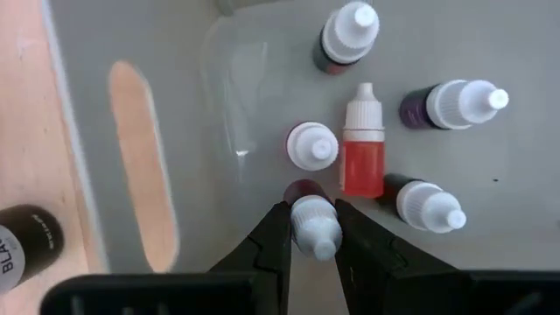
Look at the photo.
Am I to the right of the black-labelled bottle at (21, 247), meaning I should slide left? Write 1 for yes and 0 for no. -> 1
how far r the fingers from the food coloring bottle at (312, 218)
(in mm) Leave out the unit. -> 21
